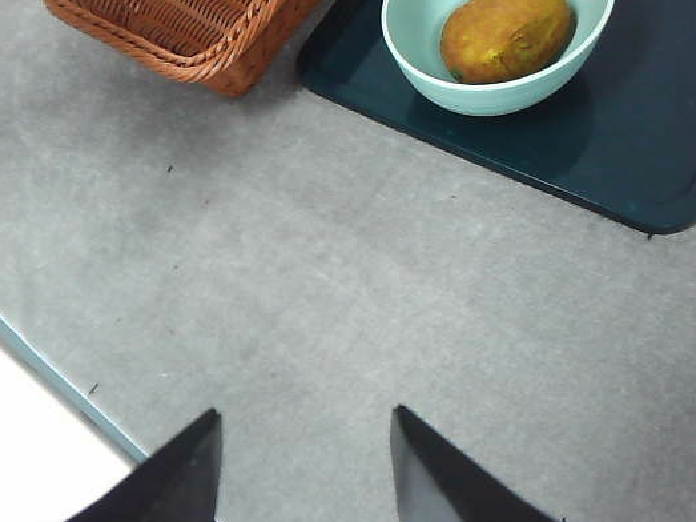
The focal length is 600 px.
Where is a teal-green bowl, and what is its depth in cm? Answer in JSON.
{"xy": [426, 45], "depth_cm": 36.8}
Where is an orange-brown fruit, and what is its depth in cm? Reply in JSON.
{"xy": [506, 28], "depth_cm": 32.5}
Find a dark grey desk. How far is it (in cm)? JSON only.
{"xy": [306, 272], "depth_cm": 36.2}
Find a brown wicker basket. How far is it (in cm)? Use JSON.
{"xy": [188, 11], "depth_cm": 46.2}
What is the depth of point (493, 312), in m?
0.321
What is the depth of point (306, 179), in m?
0.386
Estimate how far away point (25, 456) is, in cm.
37.2
